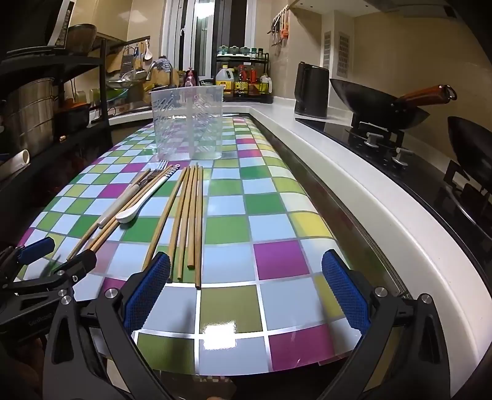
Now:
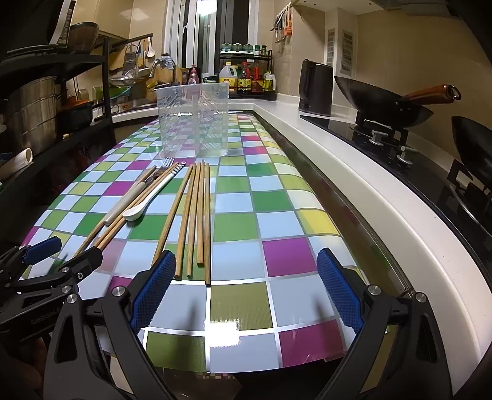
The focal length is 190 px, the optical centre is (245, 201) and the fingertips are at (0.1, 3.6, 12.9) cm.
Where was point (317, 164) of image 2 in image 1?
[311, 167]
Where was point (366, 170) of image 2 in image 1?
[361, 172]
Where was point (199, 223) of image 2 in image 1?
[191, 226]
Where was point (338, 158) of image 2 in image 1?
[332, 161]
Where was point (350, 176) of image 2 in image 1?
[344, 179]
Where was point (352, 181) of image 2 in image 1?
[347, 183]
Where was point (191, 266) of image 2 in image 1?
[181, 269]
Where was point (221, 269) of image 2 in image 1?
[212, 271]
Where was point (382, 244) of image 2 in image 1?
[376, 247]
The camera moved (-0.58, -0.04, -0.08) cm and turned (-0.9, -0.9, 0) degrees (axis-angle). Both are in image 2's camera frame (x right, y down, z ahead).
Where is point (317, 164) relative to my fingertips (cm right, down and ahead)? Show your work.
Same point in image 1: (311, 167)
Lens distortion: small
Without the rotation = (311, 167) rotated by (0.9, 0.9, 0) degrees = (315, 164)
Shift in x = 315 - 317 = -2 px, too small to triangulate
Estimated depth ≈ 31.6 cm
Right of the camera ≈ 12.8 cm
Down from the camera ≈ -6.6 cm
Offset = (right, down, depth) - fingertips = (12.8, -6.6, 31.6) - (0.1, 3.6, 12.9) = (12.7, -10.2, 18.7) cm
Between the fingers? no
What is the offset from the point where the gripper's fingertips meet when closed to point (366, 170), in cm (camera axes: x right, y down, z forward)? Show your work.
Same point in image 1: (361, 172)
Lens distortion: too large to triangulate
Estimated depth ≈ 23.4 cm
Right of the camera ≈ 17.8 cm
Down from the camera ≈ -4.6 cm
Offset = (right, down, depth) - fingertips = (17.8, -4.6, 23.4) - (0.1, 3.6, 12.9) = (17.7, -8.2, 10.5) cm
Between the fingers? no
